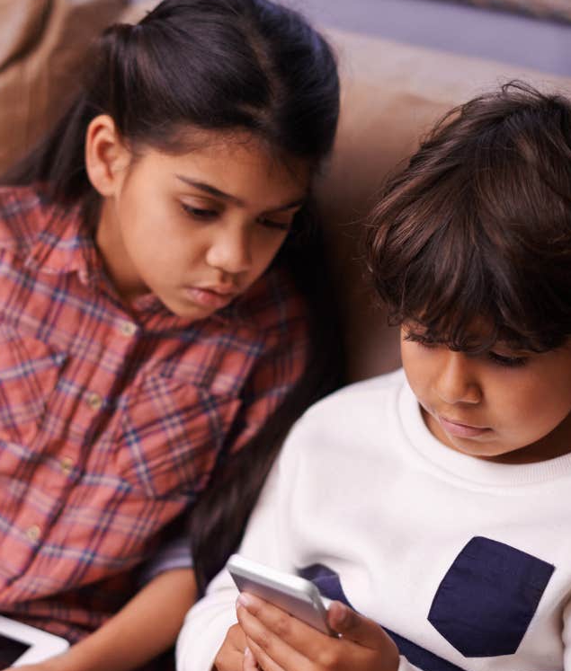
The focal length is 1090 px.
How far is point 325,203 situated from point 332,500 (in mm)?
365

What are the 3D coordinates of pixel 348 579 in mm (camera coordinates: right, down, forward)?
(58, 225, 995)

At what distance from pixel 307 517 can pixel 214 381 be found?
24 centimetres

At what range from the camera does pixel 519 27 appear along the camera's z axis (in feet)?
4.56

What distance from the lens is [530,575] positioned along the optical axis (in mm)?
884

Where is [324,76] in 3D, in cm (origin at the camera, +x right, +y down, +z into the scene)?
(4, -26, 112)

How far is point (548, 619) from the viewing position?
0.88 metres

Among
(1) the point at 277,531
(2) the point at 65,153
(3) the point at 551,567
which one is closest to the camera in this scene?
(3) the point at 551,567

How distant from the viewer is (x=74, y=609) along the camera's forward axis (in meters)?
1.20

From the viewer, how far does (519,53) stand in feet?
4.59

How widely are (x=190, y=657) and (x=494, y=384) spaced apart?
412 millimetres

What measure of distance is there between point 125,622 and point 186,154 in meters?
0.49

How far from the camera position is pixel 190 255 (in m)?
1.09

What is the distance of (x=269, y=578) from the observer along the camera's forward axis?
78cm

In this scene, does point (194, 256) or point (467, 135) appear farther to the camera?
point (194, 256)

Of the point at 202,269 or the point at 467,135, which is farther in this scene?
the point at 202,269

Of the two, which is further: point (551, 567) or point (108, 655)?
point (108, 655)

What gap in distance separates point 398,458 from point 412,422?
4 centimetres

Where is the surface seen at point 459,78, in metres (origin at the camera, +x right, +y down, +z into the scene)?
(0.19, -0.28, 1.20)

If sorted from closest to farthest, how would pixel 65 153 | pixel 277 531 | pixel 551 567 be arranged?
pixel 551 567, pixel 277 531, pixel 65 153

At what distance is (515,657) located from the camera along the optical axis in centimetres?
90

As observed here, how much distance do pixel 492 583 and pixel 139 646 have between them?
0.42 metres

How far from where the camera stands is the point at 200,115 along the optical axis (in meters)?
1.07
